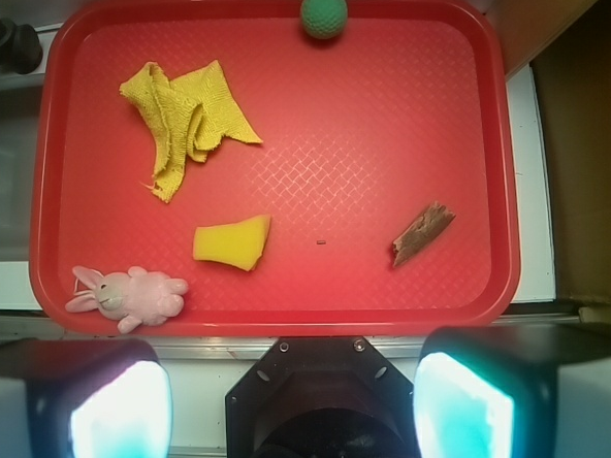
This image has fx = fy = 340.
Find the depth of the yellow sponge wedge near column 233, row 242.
about 26.8 cm
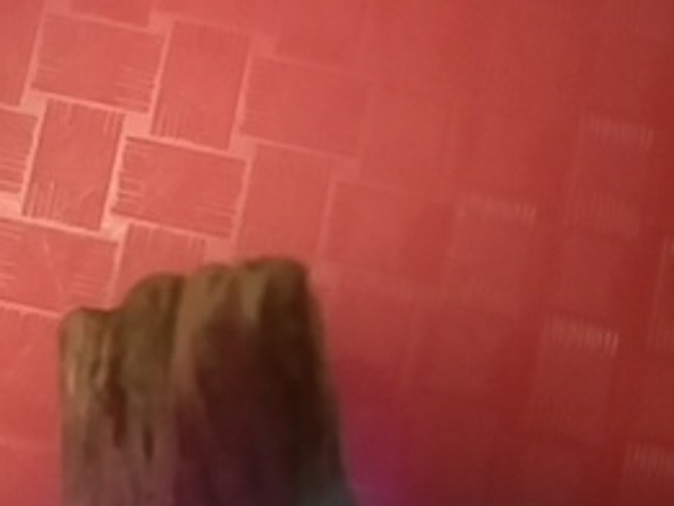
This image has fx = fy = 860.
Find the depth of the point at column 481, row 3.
about 8.8 cm
